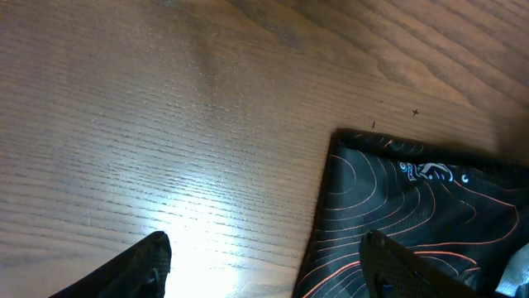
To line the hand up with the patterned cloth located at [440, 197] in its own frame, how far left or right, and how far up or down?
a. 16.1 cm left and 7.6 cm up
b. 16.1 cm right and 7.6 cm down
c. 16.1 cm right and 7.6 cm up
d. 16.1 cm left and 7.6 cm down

b

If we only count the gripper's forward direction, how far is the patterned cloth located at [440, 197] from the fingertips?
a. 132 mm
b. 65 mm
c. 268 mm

a

